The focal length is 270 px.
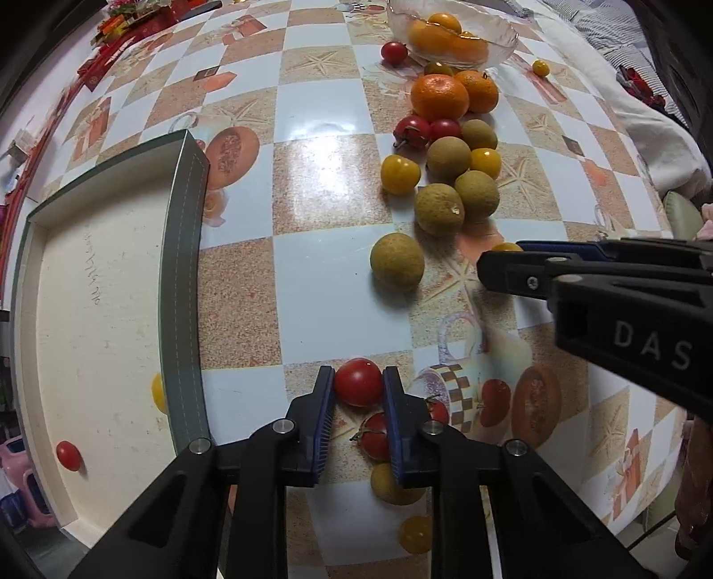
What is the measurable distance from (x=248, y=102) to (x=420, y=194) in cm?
14.9

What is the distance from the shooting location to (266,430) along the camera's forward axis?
76mm

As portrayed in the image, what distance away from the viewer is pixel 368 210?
5.56 inches

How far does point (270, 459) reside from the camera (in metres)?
0.06

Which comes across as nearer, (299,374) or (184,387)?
(184,387)

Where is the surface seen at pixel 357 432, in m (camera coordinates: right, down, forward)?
(-0.001, 0.059, 0.116)

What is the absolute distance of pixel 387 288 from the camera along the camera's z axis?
0.14 m

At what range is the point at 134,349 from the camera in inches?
4.65

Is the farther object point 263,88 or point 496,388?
point 263,88

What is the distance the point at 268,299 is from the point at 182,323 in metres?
0.04

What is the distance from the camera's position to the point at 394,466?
0.07m

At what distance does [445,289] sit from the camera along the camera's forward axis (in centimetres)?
13.7

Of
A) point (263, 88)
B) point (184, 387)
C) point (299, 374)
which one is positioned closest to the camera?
point (184, 387)

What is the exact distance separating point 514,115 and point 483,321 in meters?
0.18

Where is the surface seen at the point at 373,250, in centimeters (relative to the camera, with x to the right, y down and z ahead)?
(0.6, -2.4, 12.2)

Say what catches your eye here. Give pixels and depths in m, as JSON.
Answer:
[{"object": "checkered table", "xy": [321, 178], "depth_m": 0.143}, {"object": "tray", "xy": [181, 276], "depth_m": 0.111}, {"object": "red cherry tomato", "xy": [359, 382], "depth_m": 0.112}]

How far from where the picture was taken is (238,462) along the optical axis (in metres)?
0.07

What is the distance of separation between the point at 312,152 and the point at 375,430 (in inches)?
6.03
